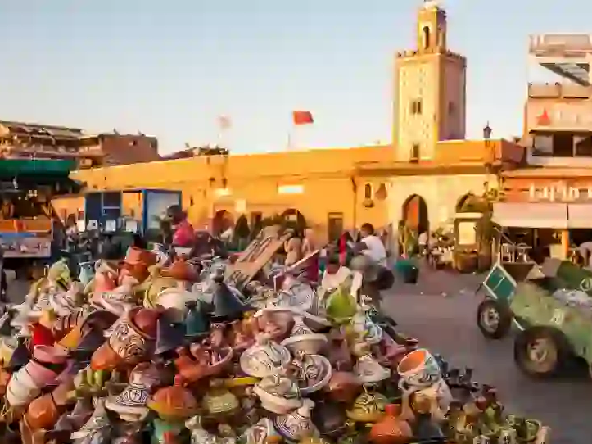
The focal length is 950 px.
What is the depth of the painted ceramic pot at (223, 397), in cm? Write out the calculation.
Edges: (220, 379), (220, 419)
Real size ≈ 13.5 cm
Size in pixels = 419 - 379 = 40 px
Distance = focal length × real size / size in pixels = 950 × 13.5 / 40 = 320.6 cm
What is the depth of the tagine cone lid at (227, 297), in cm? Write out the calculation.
Edges: (221, 275), (221, 320)
Real size ≈ 18.1 cm
Size in pixels = 320 - 275 = 45 px
Distance = focal length × real size / size in pixels = 950 × 18.1 / 45 = 382.1 cm
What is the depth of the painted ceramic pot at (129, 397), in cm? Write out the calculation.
Edges: (154, 365), (112, 410)
Real size ≈ 20.7 cm
Size in pixels = √((154 - 112)² + (410 - 365)²) = 62 px
Distance = focal length × real size / size in pixels = 950 × 20.7 / 62 = 317.2 cm
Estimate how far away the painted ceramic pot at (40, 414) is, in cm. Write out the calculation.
Edges: (25, 422), (57, 406)
Real size ≈ 12.9 cm
Size in pixels = √((57 - 25)² + (422 - 406)²) = 36 px
Distance = focal length × real size / size in pixels = 950 × 12.9 / 36 = 340.4 cm
